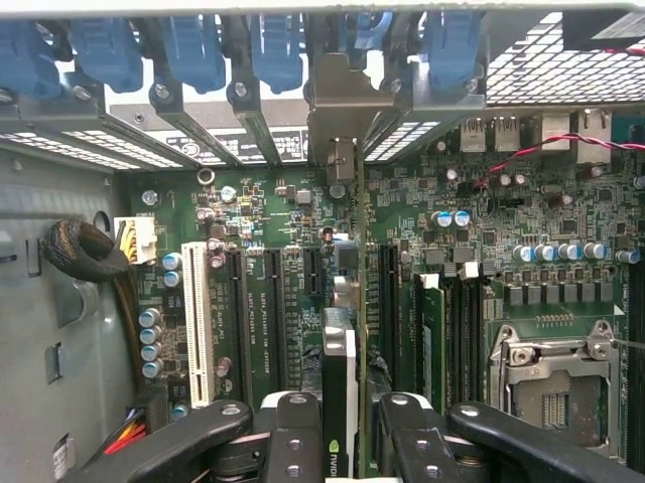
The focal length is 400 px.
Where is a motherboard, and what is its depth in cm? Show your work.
Location: (498, 287)
Endpoints: (156, 259), (632, 305)
Span in pixels = sqrt((632 - 156)^2 + (305 - 259)^2) = 478 px
Physical span: about 26.8 cm
Distance from the camera = focal length * physical span / span in pixels = 400 * 26.8 / 478 = 22.4 cm
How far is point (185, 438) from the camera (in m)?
0.09
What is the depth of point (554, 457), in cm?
7.9
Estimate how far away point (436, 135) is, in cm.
14.2
